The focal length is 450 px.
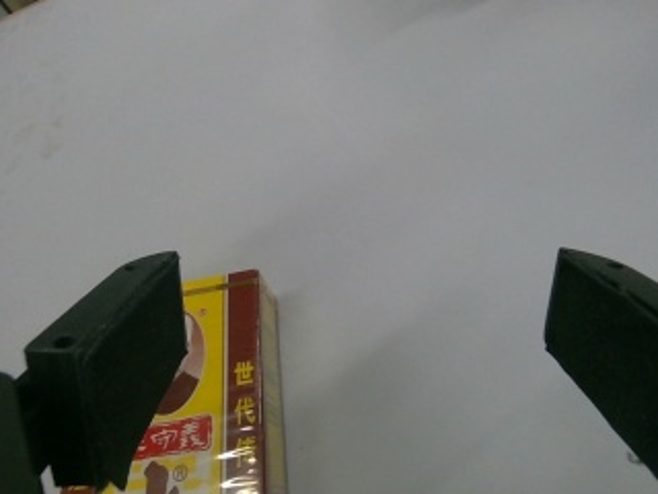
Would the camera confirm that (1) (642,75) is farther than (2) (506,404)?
Yes

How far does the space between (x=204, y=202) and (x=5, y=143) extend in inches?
5.79

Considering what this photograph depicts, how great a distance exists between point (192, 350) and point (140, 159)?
5.01 inches

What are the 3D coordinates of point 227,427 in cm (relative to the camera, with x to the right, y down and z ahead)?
(-2.9, 5.1, 12.4)

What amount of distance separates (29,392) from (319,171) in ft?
0.497

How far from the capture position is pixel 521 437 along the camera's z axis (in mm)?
131

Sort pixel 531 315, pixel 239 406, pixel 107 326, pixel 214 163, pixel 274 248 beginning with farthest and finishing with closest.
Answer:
pixel 214 163 > pixel 274 248 > pixel 531 315 > pixel 239 406 > pixel 107 326

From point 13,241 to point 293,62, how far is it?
0.552 ft

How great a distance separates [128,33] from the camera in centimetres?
29.2

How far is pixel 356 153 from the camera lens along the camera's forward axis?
0.200 metres

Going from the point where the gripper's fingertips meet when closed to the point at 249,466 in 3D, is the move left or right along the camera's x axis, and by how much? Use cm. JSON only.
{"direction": "left", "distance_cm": 2.8}

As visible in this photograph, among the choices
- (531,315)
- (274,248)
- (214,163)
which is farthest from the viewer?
(214,163)

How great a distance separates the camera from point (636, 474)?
0.400 ft

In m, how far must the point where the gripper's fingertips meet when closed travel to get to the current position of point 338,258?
0.061

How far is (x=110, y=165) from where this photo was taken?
0.227 meters

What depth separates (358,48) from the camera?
0.240 m

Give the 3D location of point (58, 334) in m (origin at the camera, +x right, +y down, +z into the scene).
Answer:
(-0.040, 0.013, 0.065)

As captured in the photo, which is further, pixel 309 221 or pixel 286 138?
pixel 286 138

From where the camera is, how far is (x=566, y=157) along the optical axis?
17.9cm

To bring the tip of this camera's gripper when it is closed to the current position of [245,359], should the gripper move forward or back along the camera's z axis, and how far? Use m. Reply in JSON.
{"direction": "forward", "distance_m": 0.021}

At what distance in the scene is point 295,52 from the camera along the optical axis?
0.813 ft

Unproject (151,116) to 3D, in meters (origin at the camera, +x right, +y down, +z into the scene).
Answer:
(-0.098, -0.072, 0.242)

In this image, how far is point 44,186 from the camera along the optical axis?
0.228m

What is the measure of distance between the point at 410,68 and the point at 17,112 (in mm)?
236

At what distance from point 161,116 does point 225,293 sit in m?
0.138

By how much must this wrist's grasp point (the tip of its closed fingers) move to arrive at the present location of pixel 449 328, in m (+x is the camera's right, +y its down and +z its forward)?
(0.033, 0.020, 0.038)

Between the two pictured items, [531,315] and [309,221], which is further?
[309,221]
